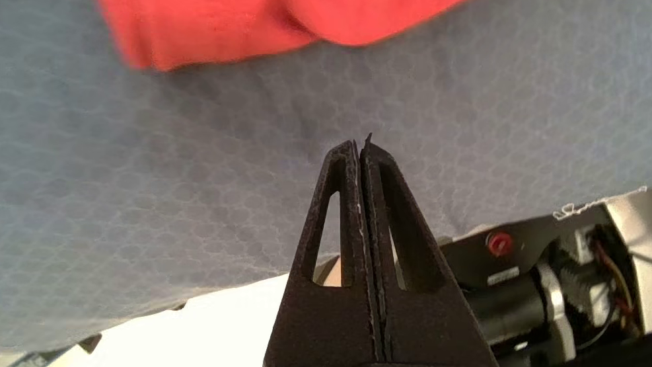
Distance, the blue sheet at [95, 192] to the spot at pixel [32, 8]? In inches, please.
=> 2.0
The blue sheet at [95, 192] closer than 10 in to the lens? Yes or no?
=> yes
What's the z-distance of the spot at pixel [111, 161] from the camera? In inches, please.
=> 4.8
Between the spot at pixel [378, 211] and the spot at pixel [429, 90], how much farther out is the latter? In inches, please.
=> 0.9
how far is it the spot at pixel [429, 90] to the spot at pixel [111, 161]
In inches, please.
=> 3.7
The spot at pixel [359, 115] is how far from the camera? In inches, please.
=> 5.1
